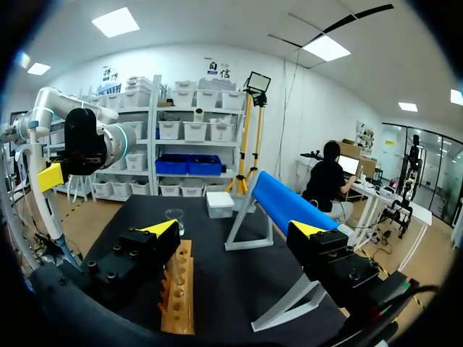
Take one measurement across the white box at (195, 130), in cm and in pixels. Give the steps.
True span ≈ 22.5 cm
Edge pixels: (195, 122), (195, 141)
Apparent span = 141 − 122 = 19 px
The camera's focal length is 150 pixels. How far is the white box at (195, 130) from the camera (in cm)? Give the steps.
Depth = focal length × true span ÷ apparent span = 150 × 22.5 ÷ 19 = 177.6 cm
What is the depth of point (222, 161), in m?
2.505
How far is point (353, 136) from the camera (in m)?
3.059
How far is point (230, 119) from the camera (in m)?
1.704
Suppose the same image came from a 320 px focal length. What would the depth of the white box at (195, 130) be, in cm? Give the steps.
Depth = focal length × true span ÷ apparent span = 320 × 22.5 ÷ 19 = 378.9 cm
